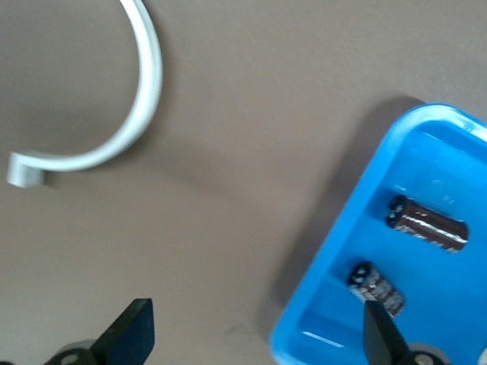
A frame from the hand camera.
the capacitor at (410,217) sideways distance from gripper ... Right: 111 mm.
